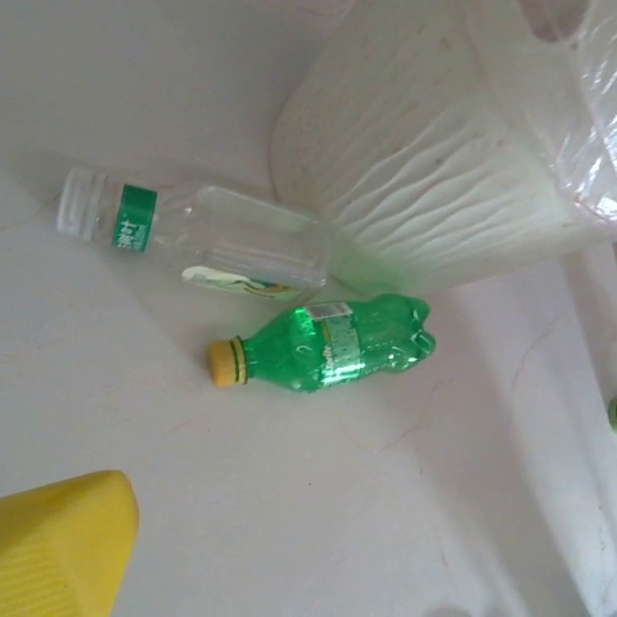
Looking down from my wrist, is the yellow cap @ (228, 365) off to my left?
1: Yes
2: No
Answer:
1
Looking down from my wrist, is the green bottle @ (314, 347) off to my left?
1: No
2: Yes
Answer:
2
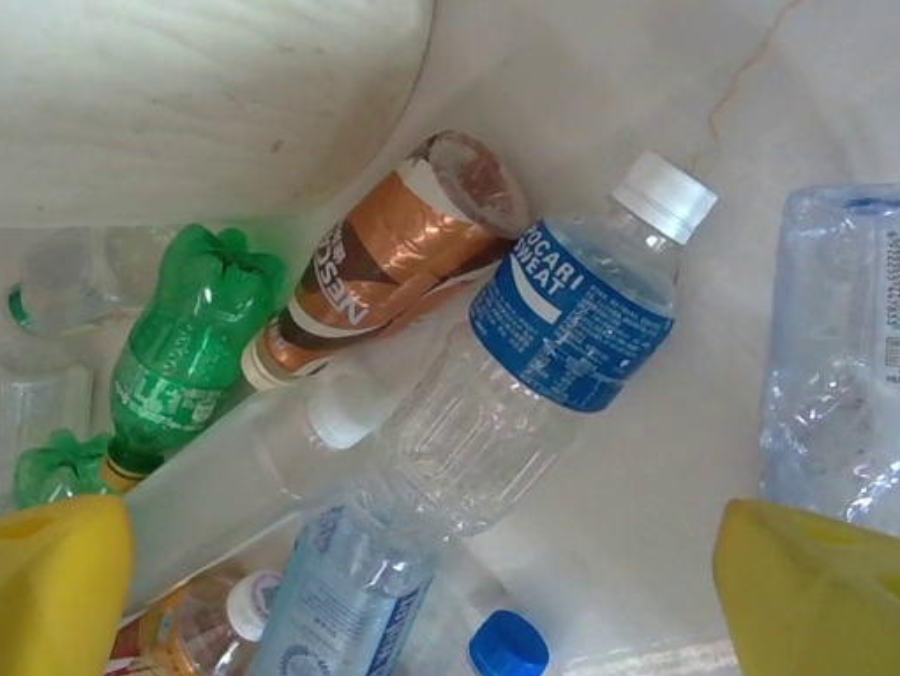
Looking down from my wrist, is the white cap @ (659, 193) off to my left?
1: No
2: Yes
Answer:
1
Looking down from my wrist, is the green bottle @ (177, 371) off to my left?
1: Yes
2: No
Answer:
1
